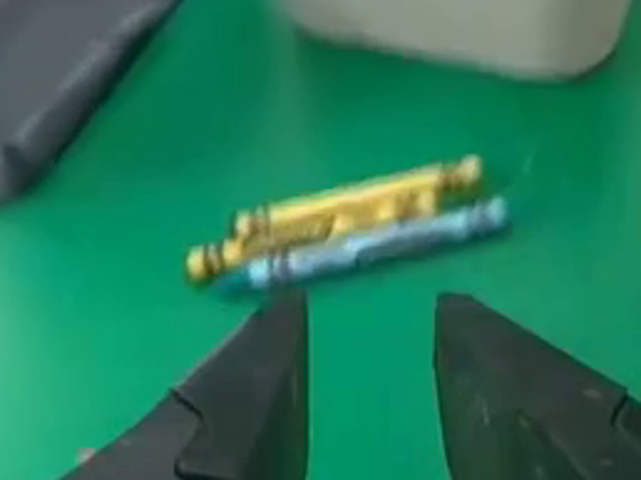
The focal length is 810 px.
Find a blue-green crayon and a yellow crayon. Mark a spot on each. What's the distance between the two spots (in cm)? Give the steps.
Blue-green crayon: at (455, 227), depth ≈ 23.4 cm
Yellow crayon: at (411, 190), depth ≈ 24.5 cm
Offset across the image ≈ 1.6 cm
Depth offset = 24.5 − 23.4 = 1.1 cm
Distance = √(offset across the image² + depth offset²) = √(1.6² + 1.1²) = 1.9 cm
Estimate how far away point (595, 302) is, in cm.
21.9
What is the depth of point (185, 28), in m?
0.32
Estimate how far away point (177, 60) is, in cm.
31.3
